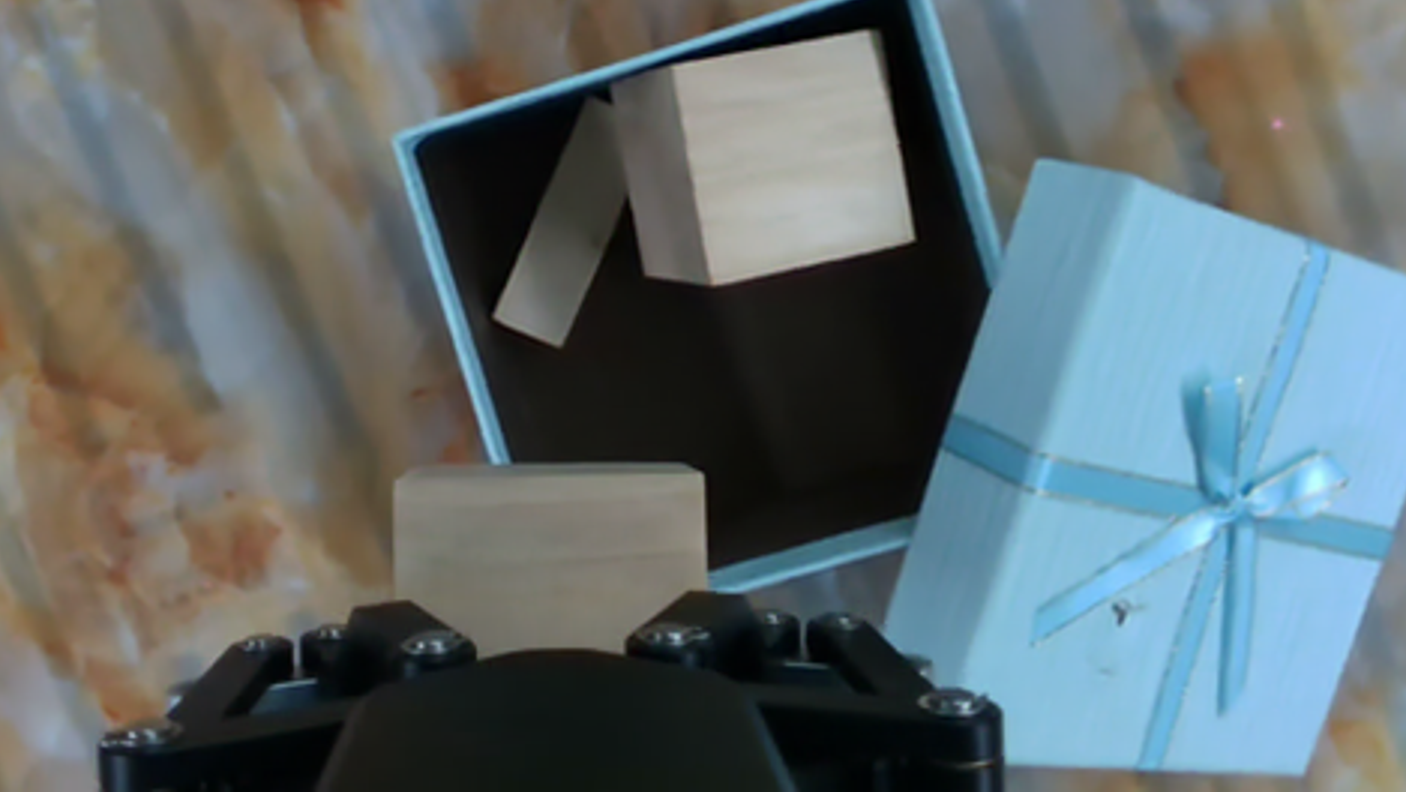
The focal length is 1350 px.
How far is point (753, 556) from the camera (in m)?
0.387
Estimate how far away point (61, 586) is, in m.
0.450
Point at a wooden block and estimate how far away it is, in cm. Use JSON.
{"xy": [750, 130], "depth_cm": 35.6}
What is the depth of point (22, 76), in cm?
43.4
